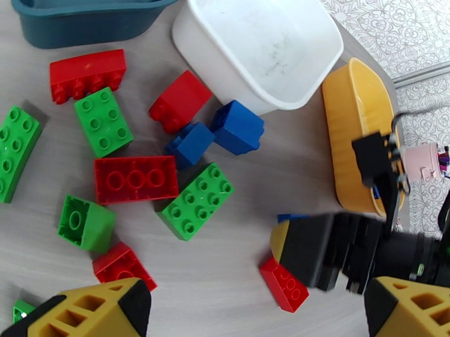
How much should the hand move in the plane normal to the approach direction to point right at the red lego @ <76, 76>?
left by 12.4 cm, up by 8.5 cm
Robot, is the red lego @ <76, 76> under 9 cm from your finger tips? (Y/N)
N
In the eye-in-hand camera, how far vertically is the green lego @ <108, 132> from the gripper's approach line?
up by 3.9 cm
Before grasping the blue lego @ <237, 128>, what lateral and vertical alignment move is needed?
left by 1.1 cm, up by 2.1 cm
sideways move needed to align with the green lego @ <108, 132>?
left by 10.4 cm
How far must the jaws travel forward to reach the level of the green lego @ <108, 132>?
10.1 cm
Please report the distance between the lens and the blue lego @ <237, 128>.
22.1 cm
